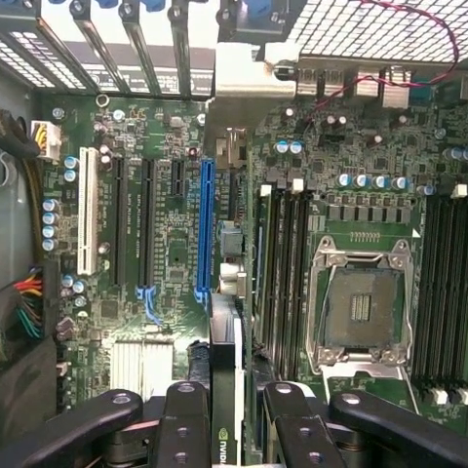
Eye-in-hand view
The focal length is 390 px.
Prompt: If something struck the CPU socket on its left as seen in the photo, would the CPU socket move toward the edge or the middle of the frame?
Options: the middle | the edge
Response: the edge

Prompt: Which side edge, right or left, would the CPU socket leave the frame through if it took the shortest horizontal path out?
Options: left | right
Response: right

